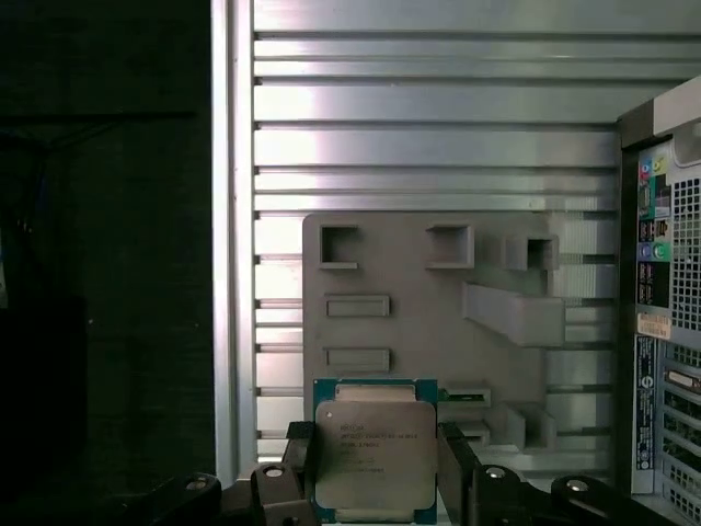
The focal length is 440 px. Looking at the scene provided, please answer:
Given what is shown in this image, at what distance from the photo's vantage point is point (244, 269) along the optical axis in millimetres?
390

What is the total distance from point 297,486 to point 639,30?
0.473 m

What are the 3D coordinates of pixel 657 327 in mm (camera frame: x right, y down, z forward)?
(252, 48, 350)

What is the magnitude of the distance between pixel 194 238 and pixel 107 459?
677 mm

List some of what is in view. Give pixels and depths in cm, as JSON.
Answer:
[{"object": "open black tower computer case", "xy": [668, 328], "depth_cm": 33.7}, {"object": "tray", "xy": [416, 318], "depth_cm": 38.5}, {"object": "cpu", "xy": [374, 468], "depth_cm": 15.1}]

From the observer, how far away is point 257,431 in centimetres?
39.5

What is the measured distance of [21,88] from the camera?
3.890 feet

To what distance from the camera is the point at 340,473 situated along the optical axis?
0.495 feet

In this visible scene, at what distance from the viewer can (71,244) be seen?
1.204 m

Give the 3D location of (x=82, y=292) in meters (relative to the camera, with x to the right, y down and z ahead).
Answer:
(-0.744, 0.069, 1.207)

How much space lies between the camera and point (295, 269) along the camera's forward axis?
391 millimetres

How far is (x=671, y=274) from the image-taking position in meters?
0.335

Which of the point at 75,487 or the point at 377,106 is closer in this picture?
the point at 377,106

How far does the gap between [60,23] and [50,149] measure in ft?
1.218

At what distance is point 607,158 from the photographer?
38.9 centimetres

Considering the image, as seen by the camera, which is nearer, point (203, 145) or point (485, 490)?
point (485, 490)

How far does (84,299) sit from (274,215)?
1.066 metres

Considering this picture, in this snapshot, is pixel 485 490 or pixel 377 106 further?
pixel 377 106
